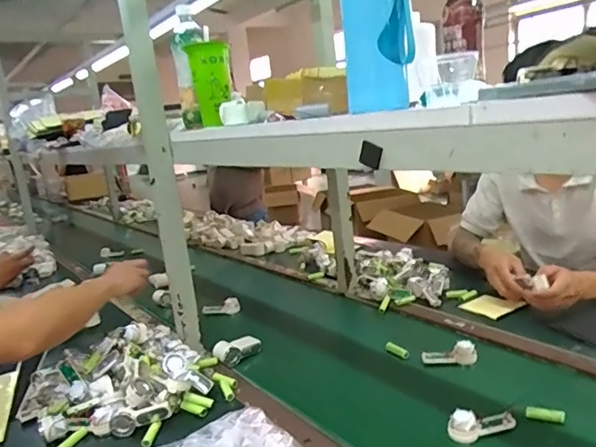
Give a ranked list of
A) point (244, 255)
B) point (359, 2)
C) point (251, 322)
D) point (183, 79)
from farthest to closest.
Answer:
point (244, 255) → point (251, 322) → point (183, 79) → point (359, 2)

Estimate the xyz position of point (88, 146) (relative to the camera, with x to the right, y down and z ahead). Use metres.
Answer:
(-0.699, -0.258, 1.646)

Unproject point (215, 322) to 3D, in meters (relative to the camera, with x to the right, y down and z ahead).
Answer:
(-0.209, 0.252, 1.257)

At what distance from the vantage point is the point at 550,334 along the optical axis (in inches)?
40.52

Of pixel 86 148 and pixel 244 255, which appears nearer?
pixel 86 148

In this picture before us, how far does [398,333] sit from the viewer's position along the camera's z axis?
1099 mm

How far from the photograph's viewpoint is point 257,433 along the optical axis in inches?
25.61

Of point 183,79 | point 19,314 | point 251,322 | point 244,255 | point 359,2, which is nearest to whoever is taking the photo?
point 359,2

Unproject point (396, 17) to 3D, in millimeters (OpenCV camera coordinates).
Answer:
(110, -231, 552)

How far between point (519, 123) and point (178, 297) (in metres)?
0.779

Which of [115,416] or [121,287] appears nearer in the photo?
[115,416]

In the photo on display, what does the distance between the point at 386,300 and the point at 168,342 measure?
1.653 ft

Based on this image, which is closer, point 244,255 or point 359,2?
point 359,2

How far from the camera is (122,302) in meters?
1.292

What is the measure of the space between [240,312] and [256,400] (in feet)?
1.425

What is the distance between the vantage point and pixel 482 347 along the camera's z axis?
90.1 centimetres

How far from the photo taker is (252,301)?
125.0 centimetres

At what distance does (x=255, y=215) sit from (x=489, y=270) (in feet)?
5.740

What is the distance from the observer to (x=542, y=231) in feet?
4.275

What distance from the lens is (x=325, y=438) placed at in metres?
0.713

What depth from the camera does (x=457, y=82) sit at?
1.719 ft

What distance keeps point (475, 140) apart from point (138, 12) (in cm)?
72.2

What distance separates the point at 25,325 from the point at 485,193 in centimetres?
115.8
